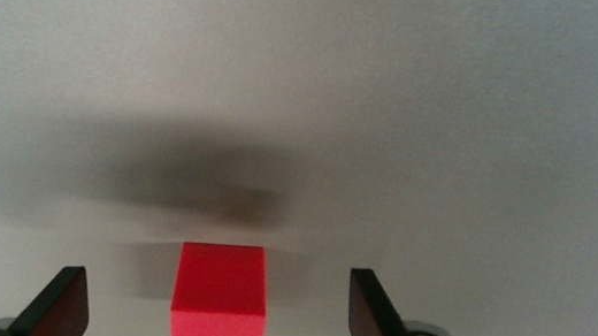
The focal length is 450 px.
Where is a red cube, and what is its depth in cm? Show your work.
Location: (219, 300)
Edge pixels: (171, 304), (266, 308)
Apparent size = √((266 - 171)² + (308 - 304)²) = 95 px
Physical size ≈ 3.5 cm
Distance = focal length × physical size / apparent size = 450 × 3.5 / 95 = 16.6 cm
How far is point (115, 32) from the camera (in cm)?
14.3
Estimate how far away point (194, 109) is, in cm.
15.6
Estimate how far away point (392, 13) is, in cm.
13.5
